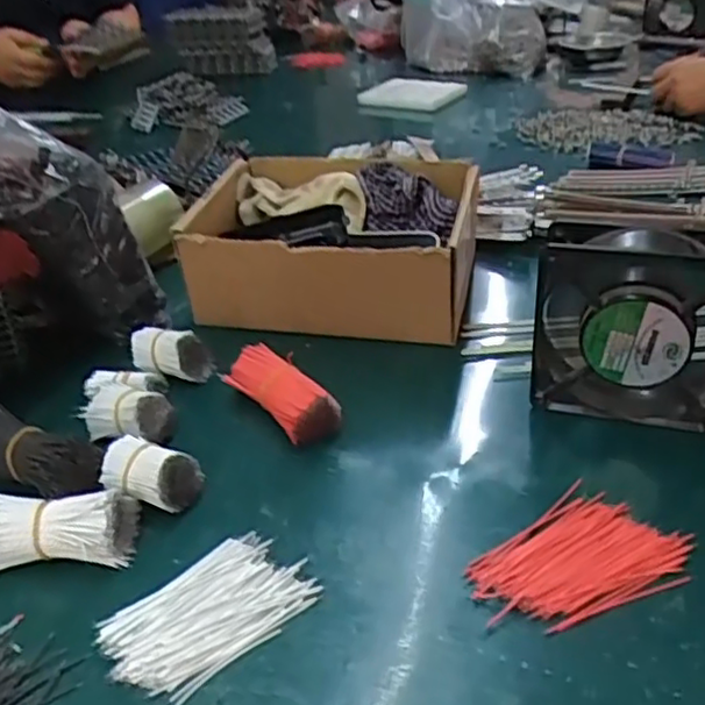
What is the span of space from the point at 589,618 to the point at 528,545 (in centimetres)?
4.7

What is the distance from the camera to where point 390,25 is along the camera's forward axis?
1.462 m

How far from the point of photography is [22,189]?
0.481m

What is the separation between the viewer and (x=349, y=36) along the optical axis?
5.191 ft

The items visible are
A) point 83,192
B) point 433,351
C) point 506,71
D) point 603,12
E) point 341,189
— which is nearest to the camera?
point 83,192

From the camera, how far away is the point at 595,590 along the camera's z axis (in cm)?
36.2

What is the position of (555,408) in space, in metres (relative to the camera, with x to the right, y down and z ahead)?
(0.131, 0.037, 0.484)

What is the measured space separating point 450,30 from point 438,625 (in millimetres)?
1157

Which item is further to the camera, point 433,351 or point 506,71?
point 506,71

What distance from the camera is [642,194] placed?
2.537 ft

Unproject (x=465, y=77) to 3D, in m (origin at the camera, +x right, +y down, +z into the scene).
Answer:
(0.177, -0.428, 1.164)

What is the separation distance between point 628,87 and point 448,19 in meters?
0.317

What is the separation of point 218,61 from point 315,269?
3.290ft

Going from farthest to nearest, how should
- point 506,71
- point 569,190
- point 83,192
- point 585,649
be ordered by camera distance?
point 506,71
point 569,190
point 83,192
point 585,649

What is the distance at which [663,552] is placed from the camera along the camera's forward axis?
381mm

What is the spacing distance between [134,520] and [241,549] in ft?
0.228

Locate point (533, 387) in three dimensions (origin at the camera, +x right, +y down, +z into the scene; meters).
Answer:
(0.117, 0.023, 0.484)

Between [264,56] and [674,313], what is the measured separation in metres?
1.150

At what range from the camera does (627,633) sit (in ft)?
1.130

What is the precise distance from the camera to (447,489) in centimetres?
43.0

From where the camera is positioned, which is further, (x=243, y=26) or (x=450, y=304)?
(x=243, y=26)

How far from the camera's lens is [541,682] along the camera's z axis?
32.7cm

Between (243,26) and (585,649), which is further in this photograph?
(243,26)
